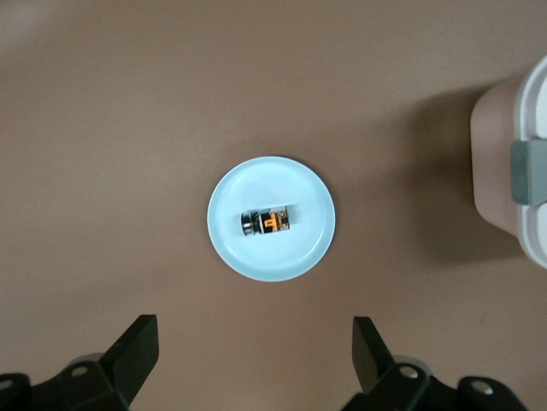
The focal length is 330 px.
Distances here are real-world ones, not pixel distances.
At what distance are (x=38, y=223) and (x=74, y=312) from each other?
0.156 meters

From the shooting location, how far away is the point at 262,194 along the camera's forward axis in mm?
484

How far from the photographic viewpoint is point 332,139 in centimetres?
47.3

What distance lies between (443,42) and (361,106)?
0.444 ft

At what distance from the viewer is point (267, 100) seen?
1.521 ft

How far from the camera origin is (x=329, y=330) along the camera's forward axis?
0.533 m

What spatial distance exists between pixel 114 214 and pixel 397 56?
0.467 m

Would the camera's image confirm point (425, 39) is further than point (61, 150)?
No

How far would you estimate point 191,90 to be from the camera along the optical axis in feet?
1.518

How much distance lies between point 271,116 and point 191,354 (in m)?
0.403

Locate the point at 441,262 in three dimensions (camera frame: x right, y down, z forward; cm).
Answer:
(25.4, 8.2, 50.6)

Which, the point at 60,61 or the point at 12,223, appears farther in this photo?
the point at 12,223

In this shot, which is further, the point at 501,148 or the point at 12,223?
the point at 12,223

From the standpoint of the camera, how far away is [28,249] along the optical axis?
51.6cm

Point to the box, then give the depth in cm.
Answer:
[534,171], 32.2 cm

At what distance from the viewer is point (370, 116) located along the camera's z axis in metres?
0.465

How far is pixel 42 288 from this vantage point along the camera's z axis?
528 mm

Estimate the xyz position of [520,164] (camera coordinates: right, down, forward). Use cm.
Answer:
(24.5, -4.4, 32.8)
